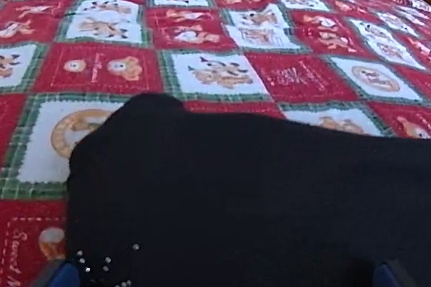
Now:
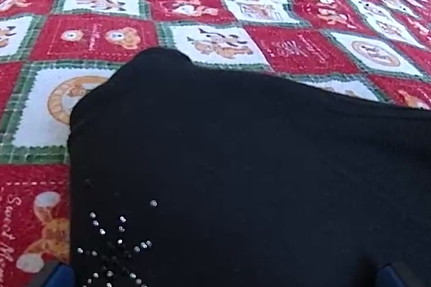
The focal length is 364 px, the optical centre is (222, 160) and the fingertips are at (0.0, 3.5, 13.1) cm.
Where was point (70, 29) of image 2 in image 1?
[73, 58]
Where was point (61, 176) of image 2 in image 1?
[64, 212]
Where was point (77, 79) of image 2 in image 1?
[80, 113]
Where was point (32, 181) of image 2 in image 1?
[37, 217]
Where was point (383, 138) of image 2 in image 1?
[378, 168]
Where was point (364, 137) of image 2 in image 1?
[359, 169]
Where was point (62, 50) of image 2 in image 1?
[65, 82]
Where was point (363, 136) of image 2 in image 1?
[358, 169]
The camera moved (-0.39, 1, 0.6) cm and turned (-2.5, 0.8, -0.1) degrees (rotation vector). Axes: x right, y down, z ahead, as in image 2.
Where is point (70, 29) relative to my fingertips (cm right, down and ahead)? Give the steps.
Match in image 1: (73, 58)
Lens distortion: too large to triangulate
Depth: about 25.7 cm
Right of the camera: about -12.0 cm
Down from the camera: about -10.4 cm
From the fingertips = (right, down, depth) - fingertips = (-12.0, -10.4, 25.7) - (0.0, 3.5, 13.1) = (-12.0, -13.9, 12.6) cm
Between the fingers? no
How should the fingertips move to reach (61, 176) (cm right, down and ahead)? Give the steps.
Match in image 1: (64, 212)
Lens distortion: too large to triangulate
Depth: about 14.8 cm
Right of the camera: about -7.1 cm
Down from the camera: about 0.7 cm
From the fingertips = (right, down, depth) - fingertips = (-7.1, 0.7, 14.8) - (0.0, 3.5, 13.1) = (-7.1, -2.8, 1.7) cm
Between the fingers? no
